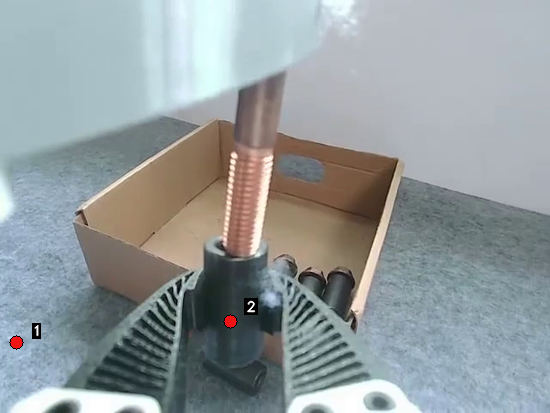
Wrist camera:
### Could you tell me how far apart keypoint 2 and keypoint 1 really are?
About 21.5 centimeters.

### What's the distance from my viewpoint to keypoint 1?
Looks like 25.1 centimeters.

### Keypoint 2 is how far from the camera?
Roughly 10.9 centimeters.

